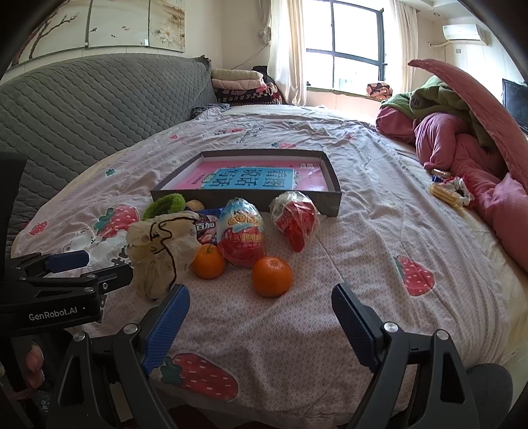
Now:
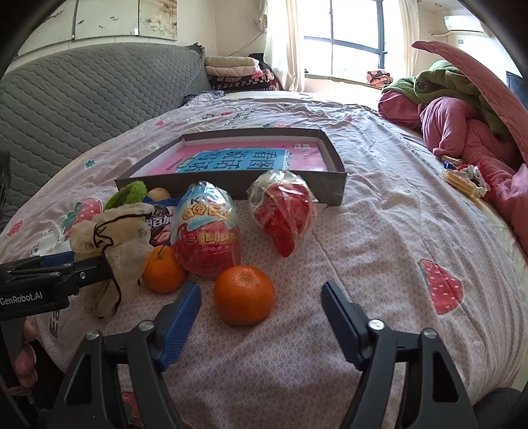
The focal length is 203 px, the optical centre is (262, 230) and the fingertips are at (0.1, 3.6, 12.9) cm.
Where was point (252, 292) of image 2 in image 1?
[279, 272]
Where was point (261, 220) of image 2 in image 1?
[281, 227]
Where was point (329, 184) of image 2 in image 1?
[328, 201]
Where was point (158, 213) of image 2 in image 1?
[200, 220]
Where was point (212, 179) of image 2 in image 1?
[241, 195]
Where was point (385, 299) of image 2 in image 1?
[368, 281]
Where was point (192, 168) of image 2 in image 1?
[216, 183]
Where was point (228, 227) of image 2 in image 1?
[260, 231]
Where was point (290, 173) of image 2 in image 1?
[301, 193]
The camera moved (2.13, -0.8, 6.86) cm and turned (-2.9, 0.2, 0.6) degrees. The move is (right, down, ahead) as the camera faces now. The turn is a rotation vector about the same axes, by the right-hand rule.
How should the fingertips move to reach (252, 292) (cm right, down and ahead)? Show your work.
Same point in image 1: (279, 272)
Lens distortion: small
Corrected for the turn = (279, 272) rotated by (2.9, -0.2, -0.6) degrees = (279, 261)
Parallax in y = 261 - 292 = -31 px
Pixels from centre = 261 - 230 = 31 px
Depth = (focal length * move down - pixels from centre * move ahead) / parallax = (203 * (-0.8) - 31 * 6.86) / (-31) = (-162.4 - 212.66) / (-31) = -375.06 / (-31) = 12.1 cm
Right of the camera = (x - centre x) * depth / focal length = (252 - 262) * 12.1 / 203 = -0.6 cm
Down from the camera = (y - centre y) * depth / focal length = (292 - 230) * 12.1 / 203 = 3.7 cm
Offset = (right, down, depth) - fingertips = (-0.6, 3.7, 12.1) - (0.1, 3.6, 12.9) = (-0.7, 0.1, -0.8) cm
Would closing now pinch that exact spot? yes
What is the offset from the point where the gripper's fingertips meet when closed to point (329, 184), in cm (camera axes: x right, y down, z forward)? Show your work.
Same point in image 1: (328, 201)
Lens distortion: small
Corrected for the turn = (328, 201) rotated by (2.9, -0.2, -0.6) degrees = (327, 190)
Parallax in y = 190 - 184 = 6 px, too small to triangulate
Depth ~ 19.6 cm
Right of the camera ~ 6.9 cm
Down from the camera ~ -4.7 cm
Offset = (right, down, depth) - fingertips = (6.9, -4.7, 19.6) - (0.1, 3.6, 12.9) = (6.8, -8.3, 6.7) cm
Would closing now pinch that exact spot? no
